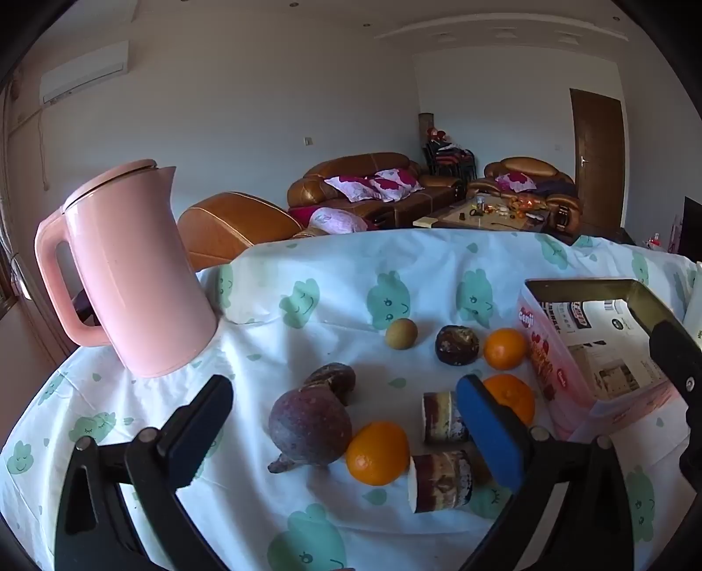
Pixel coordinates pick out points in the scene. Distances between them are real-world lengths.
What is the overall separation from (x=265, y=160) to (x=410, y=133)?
264.3cm

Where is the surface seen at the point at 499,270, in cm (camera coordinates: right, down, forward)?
(16.6, -3.2, 25.0)

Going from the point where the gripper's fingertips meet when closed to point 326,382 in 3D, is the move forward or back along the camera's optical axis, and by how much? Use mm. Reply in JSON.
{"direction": "forward", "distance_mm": 40}

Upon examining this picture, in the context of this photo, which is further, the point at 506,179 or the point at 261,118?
the point at 506,179

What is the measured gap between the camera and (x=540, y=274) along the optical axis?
23.5cm

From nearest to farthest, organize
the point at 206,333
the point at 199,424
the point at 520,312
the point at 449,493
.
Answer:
the point at 199,424 < the point at 449,493 < the point at 520,312 < the point at 206,333

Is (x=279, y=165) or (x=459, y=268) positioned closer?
(x=459, y=268)

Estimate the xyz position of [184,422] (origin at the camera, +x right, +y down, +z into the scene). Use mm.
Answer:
(-50, 39, 68)

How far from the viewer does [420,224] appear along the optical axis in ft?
5.23

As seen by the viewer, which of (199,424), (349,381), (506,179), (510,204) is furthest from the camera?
(506,179)

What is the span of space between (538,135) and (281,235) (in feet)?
13.49

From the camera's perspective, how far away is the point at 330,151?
2.71m

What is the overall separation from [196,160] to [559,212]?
3.77 meters

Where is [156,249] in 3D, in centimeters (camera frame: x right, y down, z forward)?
(-18.4, -5.0, 21.6)

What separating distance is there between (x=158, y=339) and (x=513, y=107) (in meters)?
4.69

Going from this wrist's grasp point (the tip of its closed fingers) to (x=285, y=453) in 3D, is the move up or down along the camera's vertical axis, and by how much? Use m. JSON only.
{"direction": "down", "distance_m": 0.052}

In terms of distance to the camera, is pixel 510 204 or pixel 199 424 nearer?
pixel 199 424

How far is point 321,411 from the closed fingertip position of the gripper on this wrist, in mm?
27

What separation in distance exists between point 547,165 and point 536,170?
0.21 meters

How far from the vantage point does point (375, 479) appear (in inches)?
4.73

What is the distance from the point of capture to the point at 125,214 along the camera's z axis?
0.18 meters

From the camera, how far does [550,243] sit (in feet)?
0.81

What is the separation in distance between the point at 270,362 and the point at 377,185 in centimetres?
257.1

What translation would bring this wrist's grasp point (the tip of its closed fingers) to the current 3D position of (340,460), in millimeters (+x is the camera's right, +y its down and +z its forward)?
(-2, 66, 17)

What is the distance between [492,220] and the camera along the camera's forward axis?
152.5cm

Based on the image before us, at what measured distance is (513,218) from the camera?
1.54m

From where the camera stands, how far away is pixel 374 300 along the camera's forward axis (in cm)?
27.2
